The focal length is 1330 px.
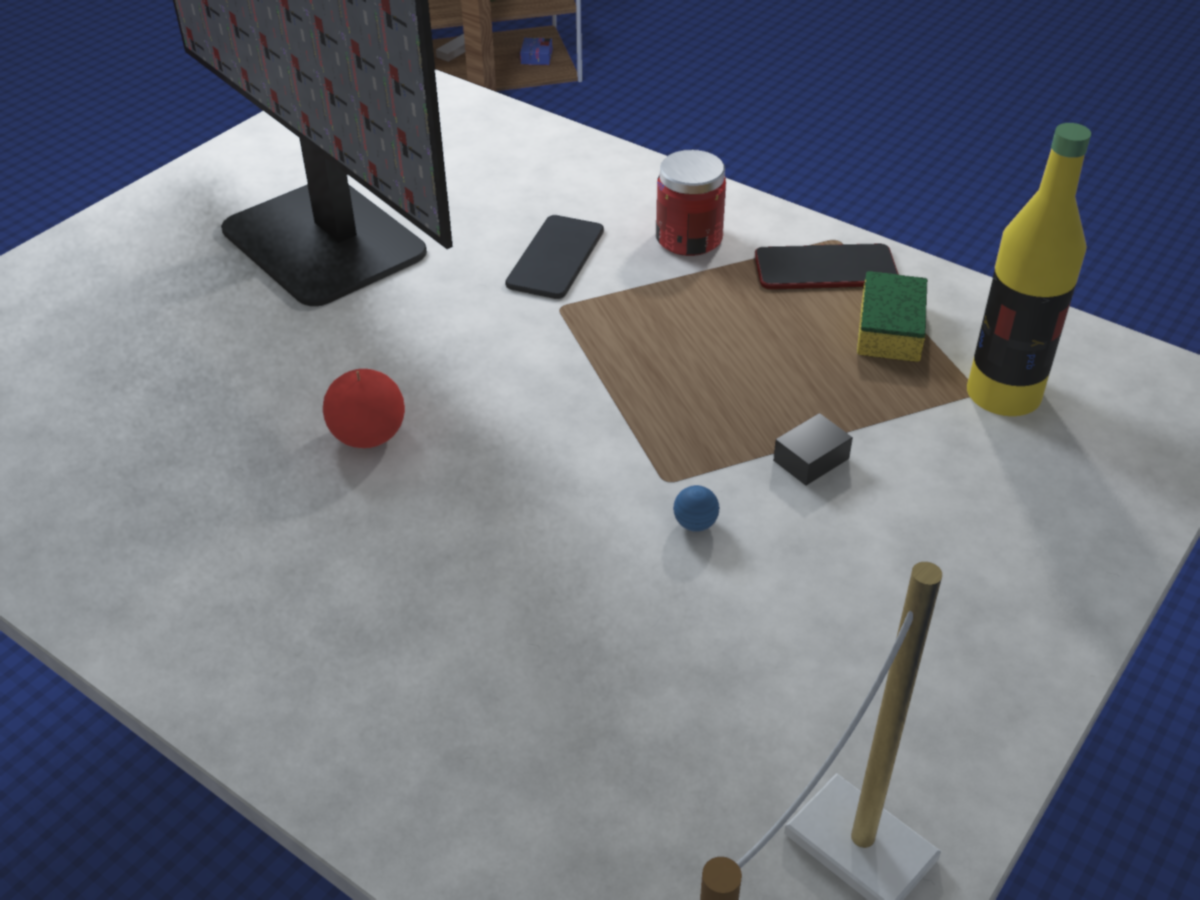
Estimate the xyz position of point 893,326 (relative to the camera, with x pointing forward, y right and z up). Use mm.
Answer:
(1390, 306, 129)

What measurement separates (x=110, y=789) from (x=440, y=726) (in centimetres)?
96.1

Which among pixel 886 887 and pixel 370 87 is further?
pixel 370 87

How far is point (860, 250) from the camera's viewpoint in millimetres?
1542

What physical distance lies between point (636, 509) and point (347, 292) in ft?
1.520

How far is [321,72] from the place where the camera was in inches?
53.71

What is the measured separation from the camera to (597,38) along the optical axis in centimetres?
344.0

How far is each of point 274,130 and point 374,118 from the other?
0.504 meters

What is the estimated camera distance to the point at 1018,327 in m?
1.270

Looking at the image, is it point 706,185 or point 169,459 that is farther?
point 706,185

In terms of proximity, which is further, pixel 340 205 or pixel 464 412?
pixel 340 205

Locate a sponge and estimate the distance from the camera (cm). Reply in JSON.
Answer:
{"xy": [893, 316], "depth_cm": 140.2}

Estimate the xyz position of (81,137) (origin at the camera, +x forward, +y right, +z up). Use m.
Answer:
(3.100, -1.207, 0.728)

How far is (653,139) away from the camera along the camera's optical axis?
3.073m

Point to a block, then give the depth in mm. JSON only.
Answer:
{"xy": [812, 449], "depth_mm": 1269}

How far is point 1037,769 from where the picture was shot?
104.5 centimetres

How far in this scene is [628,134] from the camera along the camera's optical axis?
10.138 ft

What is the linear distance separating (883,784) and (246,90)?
1.080m

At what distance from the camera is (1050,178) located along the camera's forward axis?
3.896 feet
